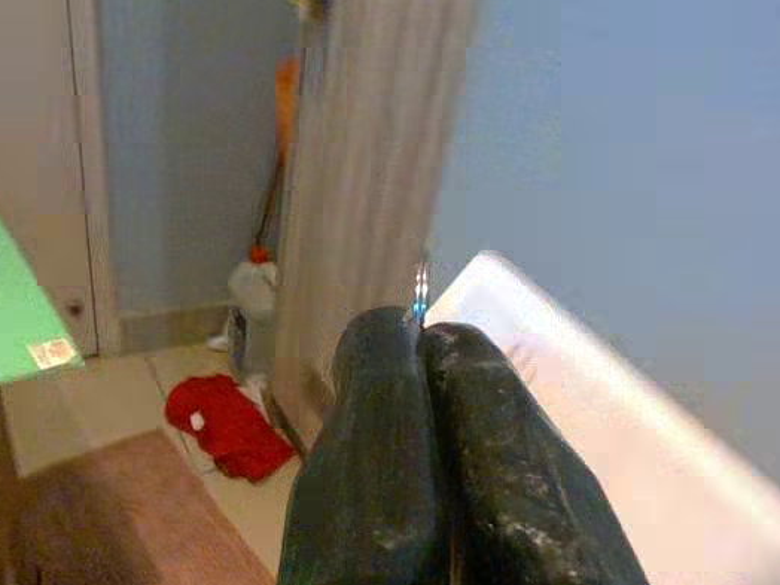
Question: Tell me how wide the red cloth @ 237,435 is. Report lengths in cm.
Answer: 12.0 centimeters

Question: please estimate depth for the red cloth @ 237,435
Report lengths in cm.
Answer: 104.8 centimeters

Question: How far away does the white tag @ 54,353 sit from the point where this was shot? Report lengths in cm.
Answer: 41.5 centimeters

